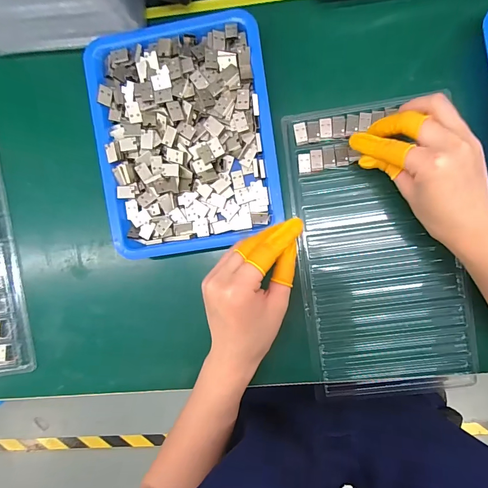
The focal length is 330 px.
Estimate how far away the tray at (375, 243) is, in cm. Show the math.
Endpoints: (360, 107), (403, 389)
True size: about 28.9 cm
Size in pixels = sqrt((403 - 360)^2 + (389 - 107)^2) = 285 px
Depth = focal length * true size / size in pixels = 330 * 28.9 / 285 = 33.5 cm
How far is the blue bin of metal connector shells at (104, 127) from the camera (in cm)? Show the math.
Endpoints: (165, 23), (201, 252)
True size: about 23.1 cm
Size in pixels = sqrt((201 - 165)^2 + (252 - 23)^2) = 232 px
Depth = focal length * true size / size in pixels = 330 * 23.1 / 232 = 32.9 cm
